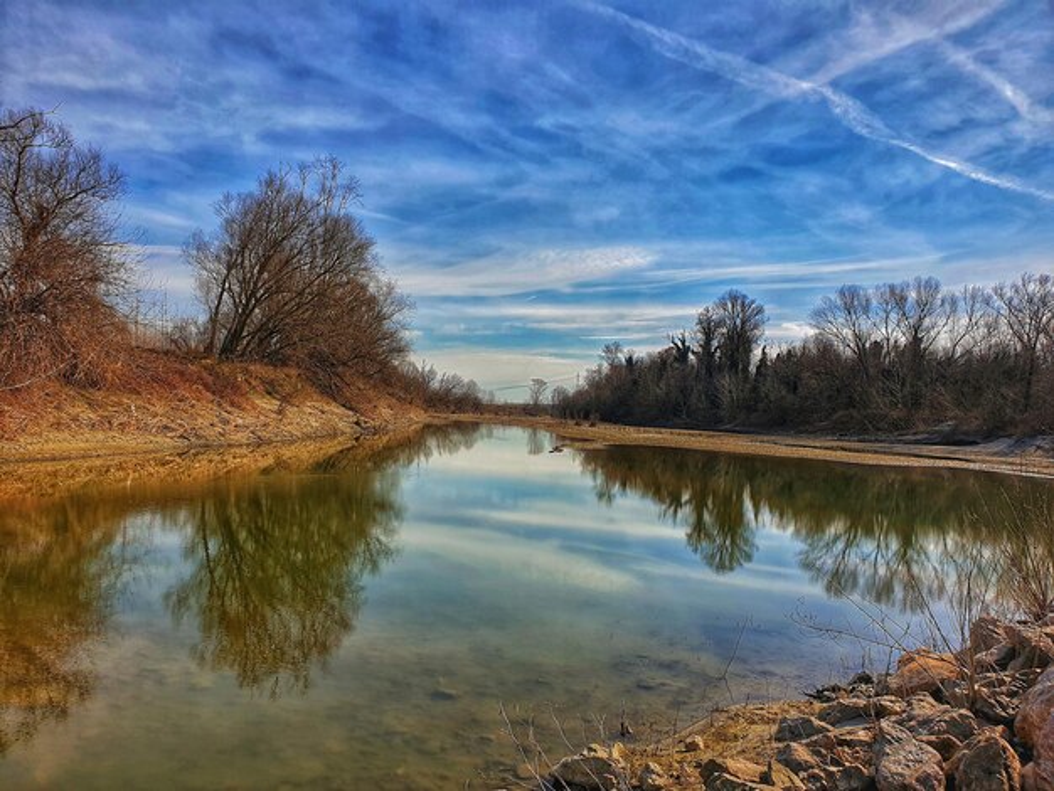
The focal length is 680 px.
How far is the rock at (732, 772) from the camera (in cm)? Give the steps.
Endpoints: (699, 773), (765, 773)
Real span ~ 38.5 cm
Span in pixels = 765 - 699 = 66 px
Distance from the camera = focal length * real span / span in pixels = 680 * 38.5 / 66 = 396.7 cm
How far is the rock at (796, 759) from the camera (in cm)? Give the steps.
Endpoints: (785, 744), (818, 767)
Real span ~ 23.6 cm
Span in pixels = sqrt((818 - 785)**2 + (767 - 744)**2) = 40 px
Distance from the camera = focal length * real span / span in pixels = 680 * 23.6 / 40 = 401.2 cm
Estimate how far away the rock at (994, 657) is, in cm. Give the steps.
Endpoints: (975, 666), (1015, 647)
Real span ~ 32.8 cm
Span in pixels = sqrt((1015 - 975)**2 + (666 - 647)**2) = 44 px
Distance from the camera = focal length * real span / span in pixels = 680 * 32.8 / 44 = 506.9 cm
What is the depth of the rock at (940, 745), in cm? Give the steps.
Endpoints: (922, 735), (950, 759)
Real span ~ 20.3 cm
Span in pixels = sqrt((950 - 922)**2 + (759 - 735)**2) = 37 px
Distance from the camera = focal length * real span / span in pixels = 680 * 20.3 / 37 = 373.1 cm
